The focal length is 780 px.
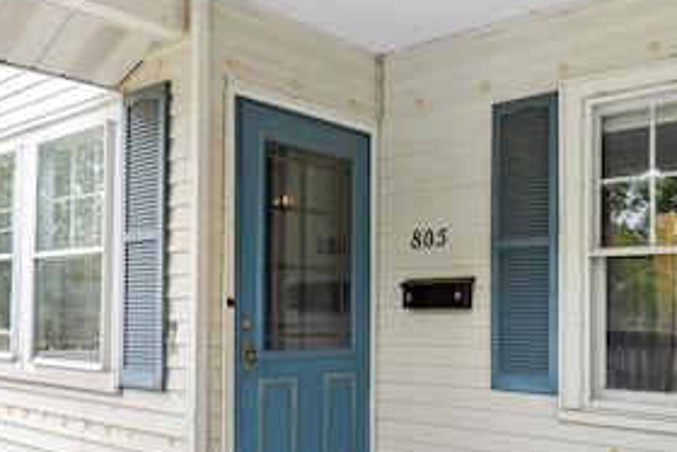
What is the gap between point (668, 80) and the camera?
11.5ft

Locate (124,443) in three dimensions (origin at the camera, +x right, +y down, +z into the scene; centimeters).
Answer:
(-108, 110, 385)

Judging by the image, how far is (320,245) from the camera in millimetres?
4250

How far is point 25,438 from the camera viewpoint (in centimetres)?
465

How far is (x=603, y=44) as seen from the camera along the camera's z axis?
3.72m

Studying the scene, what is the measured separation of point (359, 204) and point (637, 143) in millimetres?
1514

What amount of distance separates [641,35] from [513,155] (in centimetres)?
80

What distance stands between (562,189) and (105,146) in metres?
2.39

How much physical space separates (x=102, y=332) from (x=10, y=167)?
5.48 ft

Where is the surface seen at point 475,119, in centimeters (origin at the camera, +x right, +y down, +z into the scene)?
(72, -56, 414)

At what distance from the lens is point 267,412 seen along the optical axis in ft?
12.6

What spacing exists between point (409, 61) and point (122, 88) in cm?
159

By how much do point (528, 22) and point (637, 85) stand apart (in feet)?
2.25

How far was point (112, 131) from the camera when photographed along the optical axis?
164 inches

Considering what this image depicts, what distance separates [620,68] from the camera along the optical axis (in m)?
3.64

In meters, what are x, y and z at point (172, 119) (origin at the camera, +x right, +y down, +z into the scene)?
(-0.79, -0.50, 3.73)

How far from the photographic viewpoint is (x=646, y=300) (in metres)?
3.54

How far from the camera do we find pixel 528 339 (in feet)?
12.5
